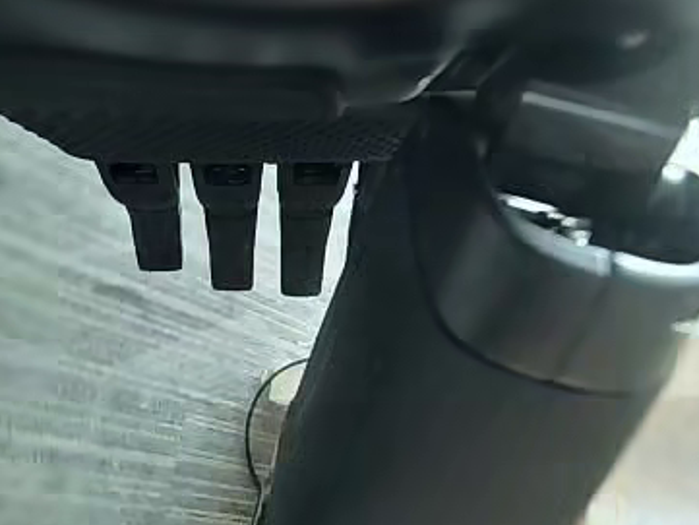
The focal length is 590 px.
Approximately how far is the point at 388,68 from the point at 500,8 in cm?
1.1

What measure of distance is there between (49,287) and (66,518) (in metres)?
0.242

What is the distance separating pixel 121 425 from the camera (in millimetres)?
632

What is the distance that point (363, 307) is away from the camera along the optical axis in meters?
0.065

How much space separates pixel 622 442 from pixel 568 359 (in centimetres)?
1.5

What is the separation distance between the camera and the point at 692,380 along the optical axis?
0.525 metres

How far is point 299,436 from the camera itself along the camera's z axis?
78mm

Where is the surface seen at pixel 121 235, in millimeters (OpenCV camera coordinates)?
(-270, -32, 664)

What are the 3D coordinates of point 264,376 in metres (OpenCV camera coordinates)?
(-0.118, 0.158, 0.797)

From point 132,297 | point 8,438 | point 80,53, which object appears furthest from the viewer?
point 132,297

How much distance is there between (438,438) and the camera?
0.208ft

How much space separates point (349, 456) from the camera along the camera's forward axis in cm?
7.0

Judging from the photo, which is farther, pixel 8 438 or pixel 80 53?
pixel 8 438

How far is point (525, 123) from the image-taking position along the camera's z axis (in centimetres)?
5.7

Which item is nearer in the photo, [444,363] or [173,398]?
[444,363]

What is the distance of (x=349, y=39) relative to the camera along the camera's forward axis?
0.178 feet

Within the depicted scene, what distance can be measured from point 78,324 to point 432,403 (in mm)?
630

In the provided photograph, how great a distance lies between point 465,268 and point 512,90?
17 millimetres

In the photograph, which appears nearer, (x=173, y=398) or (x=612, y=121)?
(x=612, y=121)

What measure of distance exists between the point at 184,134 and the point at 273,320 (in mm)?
765

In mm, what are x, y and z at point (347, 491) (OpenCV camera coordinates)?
(0, 28, 71)

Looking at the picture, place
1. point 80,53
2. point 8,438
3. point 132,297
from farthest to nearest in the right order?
point 132,297
point 8,438
point 80,53

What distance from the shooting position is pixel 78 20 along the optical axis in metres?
0.050
